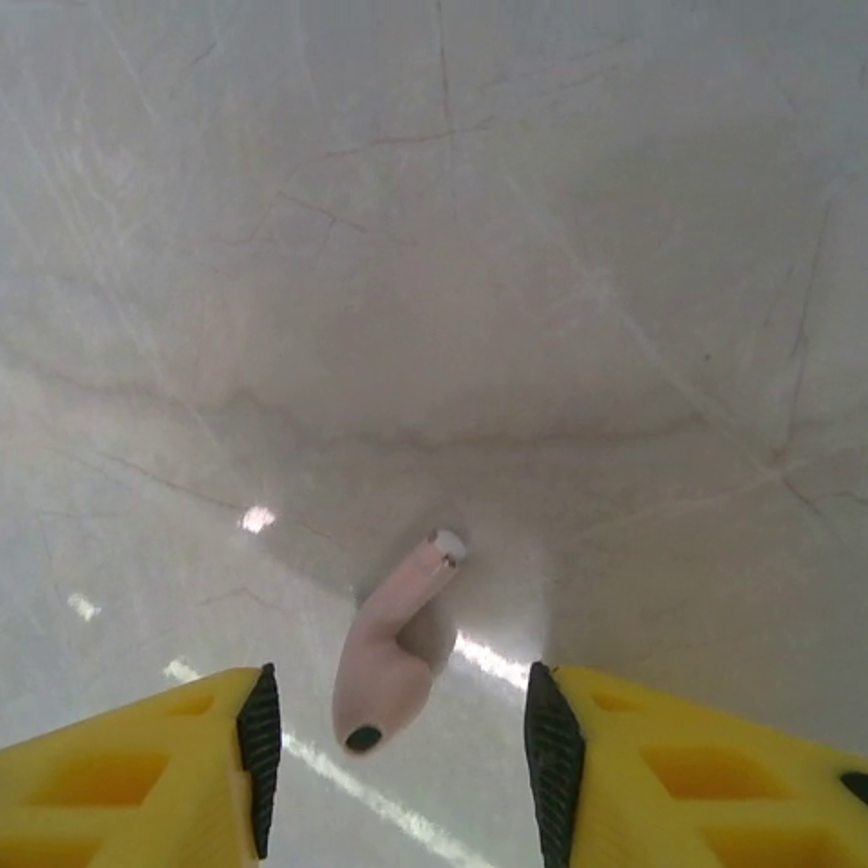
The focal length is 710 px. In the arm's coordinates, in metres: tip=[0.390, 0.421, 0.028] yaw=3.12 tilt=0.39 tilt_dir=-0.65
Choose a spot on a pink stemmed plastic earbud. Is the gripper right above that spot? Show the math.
Pink stemmed plastic earbud: at (384, 682)
Where the gripper would land: (403, 699)
Error right in the picture ~ -0.003 m
Error up in the picture ~ 0.001 m
Picture right, in the arm's axes = (cos(yaw), sin(yaw)) = (cos(3.12), sin(3.12)) = (-1.000, 0.022)
Picture up, in the arm's axes = (-sin(yaw), cos(yaw)) = (-0.022, -1.000)
Move = error right * picture right + error up * picture up = -0.003 * (-1.000, 0.022) + 0.001 * (-0.022, -1.000) = (0.003, -0.001) m
New position = tip + move = (0.390, 0.421) + (0.003, -0.001) = (0.393, 0.420) m
Distance to move = sqrt(0.003**2 + (-0.001)**2) = 0.003 m
Lined up (within 0.02 m)? 0.003 < 0.02, so yes
